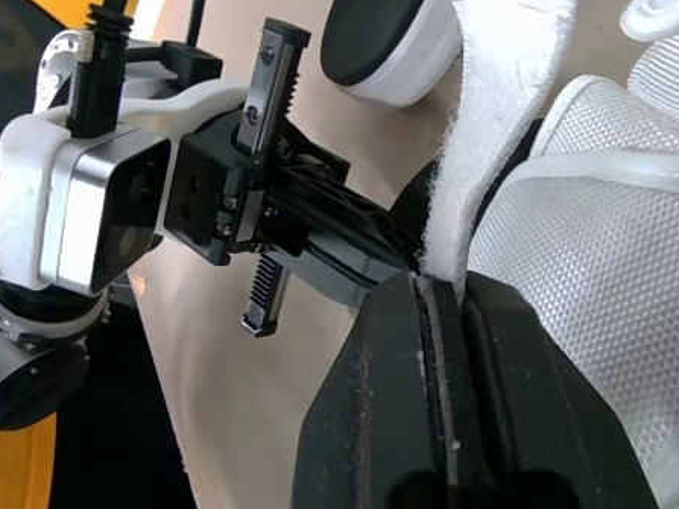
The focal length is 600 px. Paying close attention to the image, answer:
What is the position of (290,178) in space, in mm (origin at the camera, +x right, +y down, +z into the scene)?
(-16, -25, 200)

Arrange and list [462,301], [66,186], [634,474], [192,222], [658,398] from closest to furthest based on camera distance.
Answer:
[634,474], [462,301], [658,398], [66,186], [192,222]

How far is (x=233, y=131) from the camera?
0.666 feet

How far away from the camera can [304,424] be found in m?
0.07

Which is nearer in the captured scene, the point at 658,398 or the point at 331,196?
the point at 658,398

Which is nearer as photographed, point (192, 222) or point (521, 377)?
point (521, 377)

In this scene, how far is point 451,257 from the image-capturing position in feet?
0.28

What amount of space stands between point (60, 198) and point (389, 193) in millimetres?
132

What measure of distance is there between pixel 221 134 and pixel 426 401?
157mm

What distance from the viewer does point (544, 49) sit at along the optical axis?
0.07 meters

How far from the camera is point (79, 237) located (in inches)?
6.16

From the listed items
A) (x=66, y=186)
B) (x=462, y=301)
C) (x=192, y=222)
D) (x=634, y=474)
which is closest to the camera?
(x=634, y=474)

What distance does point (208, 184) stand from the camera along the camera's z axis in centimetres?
19.3

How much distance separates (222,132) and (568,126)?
0.11 metres

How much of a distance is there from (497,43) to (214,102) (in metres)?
0.15

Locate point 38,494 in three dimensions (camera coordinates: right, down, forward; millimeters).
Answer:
(-295, 236, 610)

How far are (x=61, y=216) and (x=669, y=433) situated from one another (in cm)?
14.7

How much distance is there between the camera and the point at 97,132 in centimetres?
16.2

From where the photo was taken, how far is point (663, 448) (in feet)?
0.35

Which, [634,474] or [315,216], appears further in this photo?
[315,216]

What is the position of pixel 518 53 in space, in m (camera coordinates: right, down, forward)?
(0.022, -0.025, 0.072)

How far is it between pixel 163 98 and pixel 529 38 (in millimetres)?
175

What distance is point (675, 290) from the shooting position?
0.355ft
